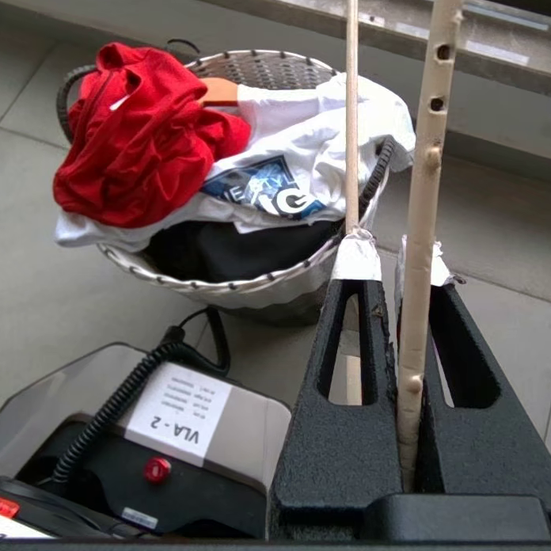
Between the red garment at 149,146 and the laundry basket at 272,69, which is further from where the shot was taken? the laundry basket
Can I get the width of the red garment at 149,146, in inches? about 8.3 inches
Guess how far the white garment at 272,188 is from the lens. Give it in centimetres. about 62.1 centimetres
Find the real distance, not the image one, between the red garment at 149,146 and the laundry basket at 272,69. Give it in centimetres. about 24.1 centimetres
